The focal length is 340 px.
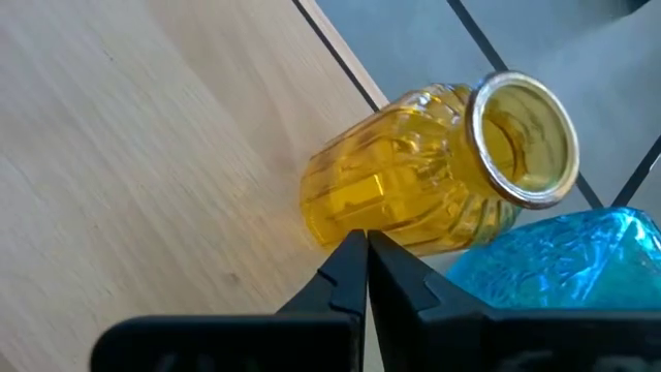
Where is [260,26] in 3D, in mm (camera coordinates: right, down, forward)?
(-41, -87, 182)

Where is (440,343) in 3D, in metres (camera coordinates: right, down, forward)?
(0.016, 0.023, 0.050)

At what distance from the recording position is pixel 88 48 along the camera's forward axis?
151 millimetres

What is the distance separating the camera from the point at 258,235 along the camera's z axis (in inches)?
6.39

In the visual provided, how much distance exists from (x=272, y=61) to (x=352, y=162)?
0.088 meters

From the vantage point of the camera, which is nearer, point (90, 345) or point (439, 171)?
point (439, 171)

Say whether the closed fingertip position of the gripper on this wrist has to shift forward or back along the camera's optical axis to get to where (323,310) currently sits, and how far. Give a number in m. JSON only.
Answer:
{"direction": "back", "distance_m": 0.050}

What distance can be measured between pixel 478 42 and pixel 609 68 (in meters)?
0.912

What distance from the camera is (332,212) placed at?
0.468ft

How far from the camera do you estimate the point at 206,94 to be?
0.542ft

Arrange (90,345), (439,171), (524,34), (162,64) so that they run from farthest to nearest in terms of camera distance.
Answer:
(524,34) > (162,64) > (90,345) > (439,171)

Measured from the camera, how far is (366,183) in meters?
0.121

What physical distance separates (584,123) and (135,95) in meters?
2.022

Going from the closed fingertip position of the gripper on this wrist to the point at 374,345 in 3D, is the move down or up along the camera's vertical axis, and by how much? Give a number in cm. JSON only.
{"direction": "down", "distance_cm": 6.3}

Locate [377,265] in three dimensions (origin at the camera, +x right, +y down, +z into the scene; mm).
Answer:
(11, 20, 85)

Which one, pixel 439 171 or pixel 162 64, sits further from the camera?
pixel 162 64

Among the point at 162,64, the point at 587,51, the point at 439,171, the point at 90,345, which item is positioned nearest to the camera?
the point at 439,171

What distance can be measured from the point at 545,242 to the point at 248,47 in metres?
0.168

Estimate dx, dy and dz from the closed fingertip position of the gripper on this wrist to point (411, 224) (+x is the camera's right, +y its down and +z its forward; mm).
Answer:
(14, -6, 2)

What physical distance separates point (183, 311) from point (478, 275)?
133mm

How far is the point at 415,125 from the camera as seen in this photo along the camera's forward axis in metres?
0.107

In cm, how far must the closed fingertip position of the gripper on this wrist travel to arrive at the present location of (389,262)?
3.0

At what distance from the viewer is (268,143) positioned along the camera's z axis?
172mm

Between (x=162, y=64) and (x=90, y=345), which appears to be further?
(x=162, y=64)

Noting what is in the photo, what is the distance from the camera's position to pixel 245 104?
0.561 feet

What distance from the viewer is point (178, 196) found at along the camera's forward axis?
6.03 inches
